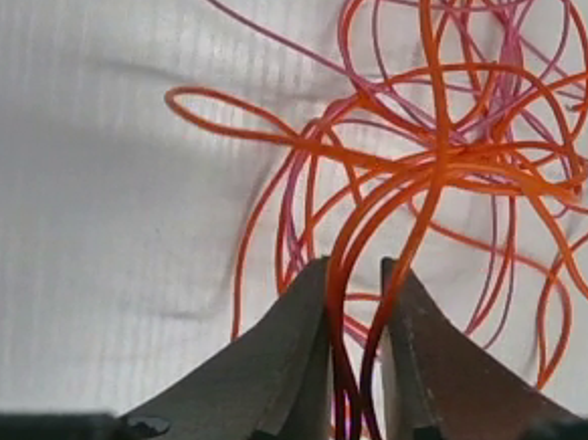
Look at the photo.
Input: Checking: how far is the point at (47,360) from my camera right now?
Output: 0.222 m
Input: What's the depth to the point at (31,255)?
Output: 0.214 m
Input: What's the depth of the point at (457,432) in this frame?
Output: 0.071 m
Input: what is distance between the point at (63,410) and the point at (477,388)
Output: 0.168 m
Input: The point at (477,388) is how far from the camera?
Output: 0.085 m
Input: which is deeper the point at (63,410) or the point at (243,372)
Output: The point at (63,410)
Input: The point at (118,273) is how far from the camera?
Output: 0.221 m
